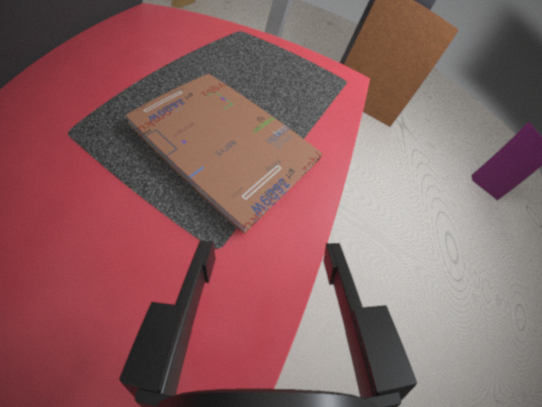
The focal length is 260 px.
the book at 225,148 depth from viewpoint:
0.30m
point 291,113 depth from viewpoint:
0.39m
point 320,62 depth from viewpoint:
0.51m
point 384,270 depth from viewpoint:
1.30m
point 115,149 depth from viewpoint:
0.28m
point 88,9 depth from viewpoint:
0.40m
